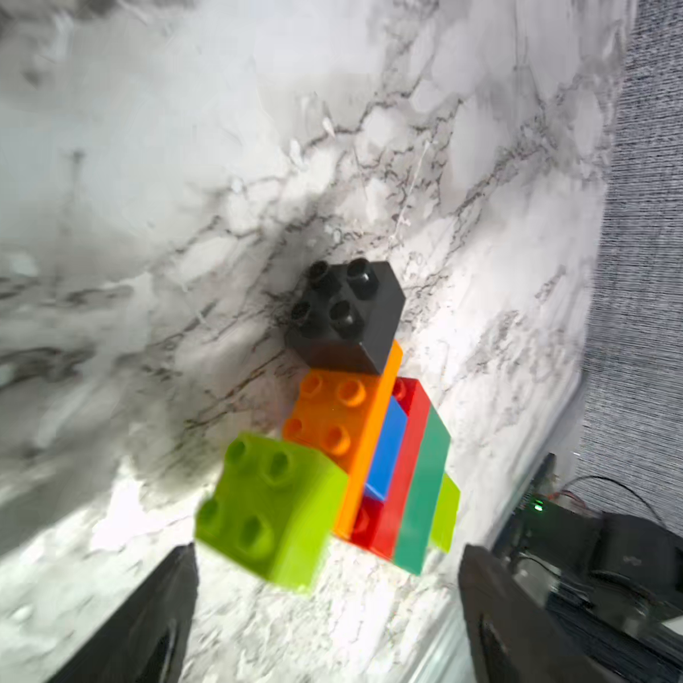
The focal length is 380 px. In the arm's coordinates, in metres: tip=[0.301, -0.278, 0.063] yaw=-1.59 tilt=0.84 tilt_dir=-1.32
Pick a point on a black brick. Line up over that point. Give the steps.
Black brick: at (346, 313)
Spot straight below the gripper: (214, 479)
Gap right in the image: about 0.026 m
Gap up in the image: about 0.054 m
Image right, in the arm's axes = (cos(yaw), sin(yaw)) = (cos(-1.59), sin(-1.59)) = (-0.019, -1.000)
Image up, in the arm's axes = (-sin(yaw), cos(yaw)) = (1.000, -0.019)
Move = gap right * image right + gap up * image up = 0.026 * (-0.019, -1.000) + 0.054 * (1.000, -0.019) = (0.054, -0.027) m
Goal = tip + move = (0.301, -0.278) + (0.054, -0.027) = (0.355, -0.305) m
Length of the move = sqrt(0.054^2 + (-0.027)^2) = 0.060 m
Lined up before the move (within 0.02 m)? 0.060 >= 0.02, so no
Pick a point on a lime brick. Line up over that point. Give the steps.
Lime brick: at (273, 509)
Spot straight below the gripper: (214, 479)
Gap right in the image: about -0.011 m (measured parallel to the ground, though from here the point appears right of the landing spot)
Gap up in the image: about 0.019 m (measured parallel to the ground, though from here the point appears below the landing spot)
Image right, in the arm's axes = (cos(yaw), sin(yaw)) = (cos(-1.59), sin(-1.59)) = (-0.019, -1.000)
Image up, in the arm's axes = (-sin(yaw), cos(yaw)) = (1.000, -0.019)
Move = gap right * image right + gap up * image up = -0.011 * (-0.019, -1.000) + 0.019 * (1.000, -0.019) = (0.019, 0.011) m
Goal = tip + move = (0.301, -0.278) + (0.019, 0.011) = (0.320, -0.267) m
Length of the move = sqrt(0.019^2 + 0.011^2) = 0.022 m
Lined up before the move (within 0.02 m)? 0.022 >= 0.02, so no
